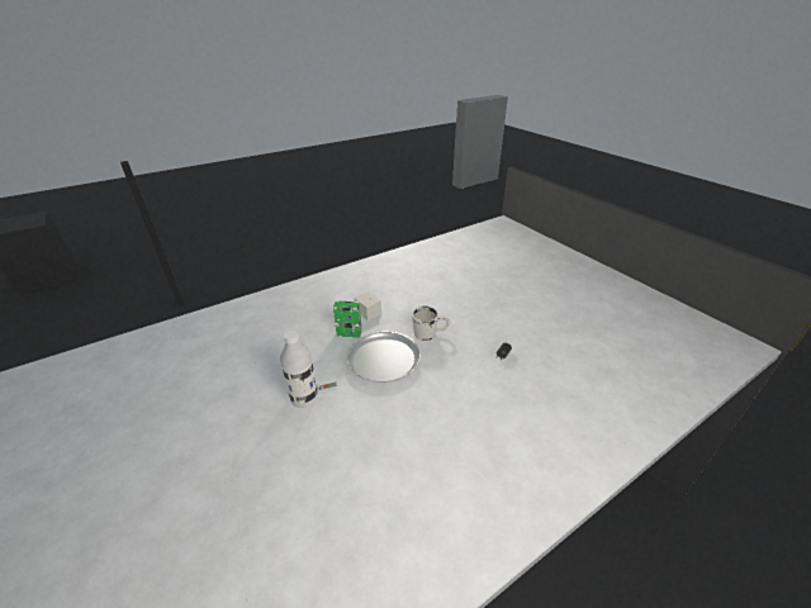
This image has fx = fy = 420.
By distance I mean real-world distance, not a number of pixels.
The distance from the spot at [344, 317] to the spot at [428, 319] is 24.5 cm.
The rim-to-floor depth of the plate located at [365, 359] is 1.5 cm.
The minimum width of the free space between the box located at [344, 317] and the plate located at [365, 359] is 2.1 cm.
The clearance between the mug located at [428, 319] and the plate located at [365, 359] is 2.7 cm.
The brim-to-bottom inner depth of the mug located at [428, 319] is 6.8 cm.
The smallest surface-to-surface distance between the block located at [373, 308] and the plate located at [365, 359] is 8.4 cm.
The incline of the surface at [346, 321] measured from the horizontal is 90°.
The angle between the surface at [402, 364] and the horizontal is 0°.
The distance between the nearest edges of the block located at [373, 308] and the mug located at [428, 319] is 12.6 cm.
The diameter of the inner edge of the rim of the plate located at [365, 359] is 18.9 cm.
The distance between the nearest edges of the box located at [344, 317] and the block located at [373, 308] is 4.9 cm.
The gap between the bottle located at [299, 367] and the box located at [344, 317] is 19.8 cm.
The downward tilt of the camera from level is 36°.
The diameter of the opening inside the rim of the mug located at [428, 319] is 6.7 cm.
